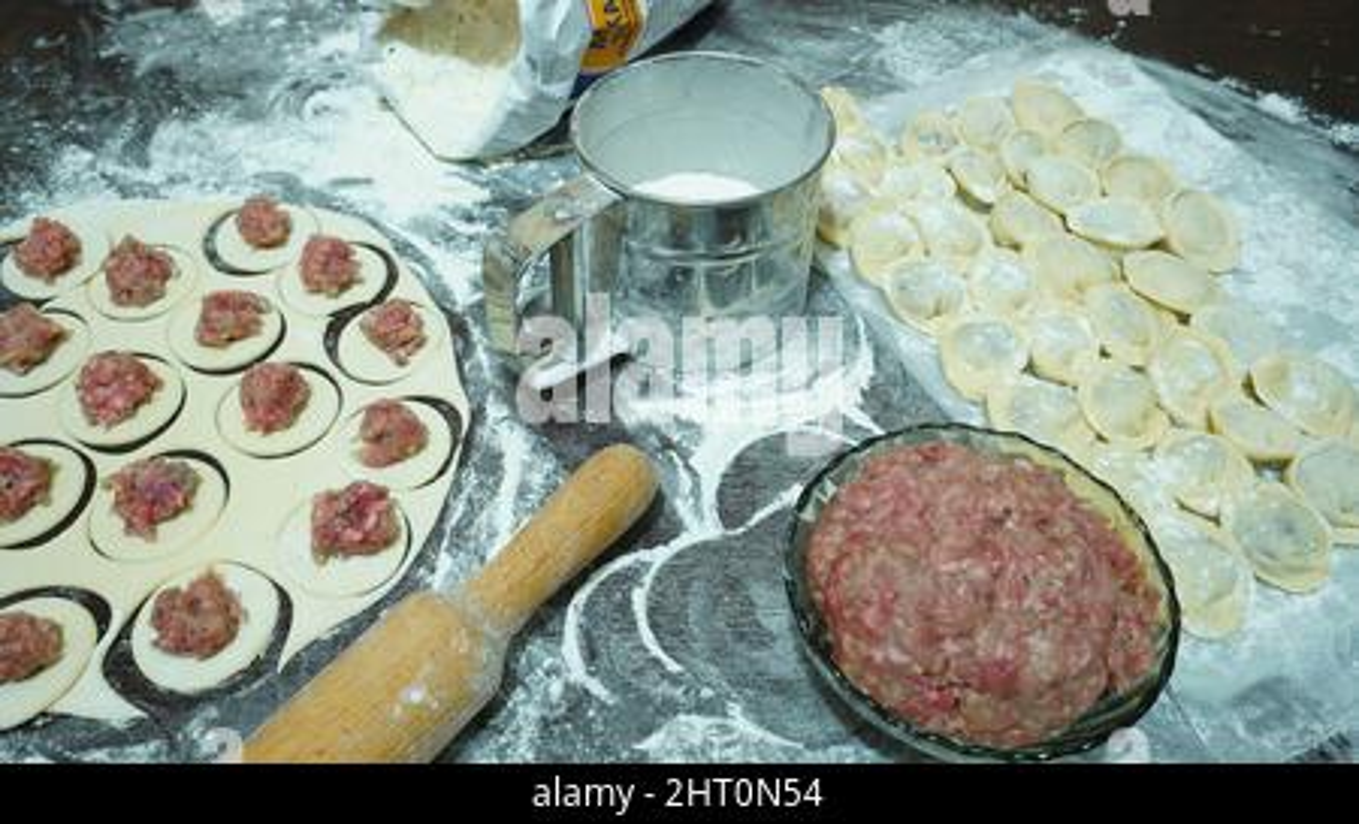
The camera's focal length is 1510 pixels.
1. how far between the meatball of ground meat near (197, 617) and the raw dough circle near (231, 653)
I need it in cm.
1.9 cm
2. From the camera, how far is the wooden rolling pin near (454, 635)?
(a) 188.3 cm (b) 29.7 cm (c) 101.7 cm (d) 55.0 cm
(d)
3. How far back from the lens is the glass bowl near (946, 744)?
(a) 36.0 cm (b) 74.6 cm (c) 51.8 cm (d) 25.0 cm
(c)
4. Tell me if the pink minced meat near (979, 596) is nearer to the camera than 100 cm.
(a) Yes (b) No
(a)
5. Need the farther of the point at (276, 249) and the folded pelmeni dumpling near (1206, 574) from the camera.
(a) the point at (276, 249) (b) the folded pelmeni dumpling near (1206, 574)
(a)
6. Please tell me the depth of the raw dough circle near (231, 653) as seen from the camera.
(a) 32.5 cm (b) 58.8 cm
(b)
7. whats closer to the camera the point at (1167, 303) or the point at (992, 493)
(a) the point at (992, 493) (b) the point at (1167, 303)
(a)
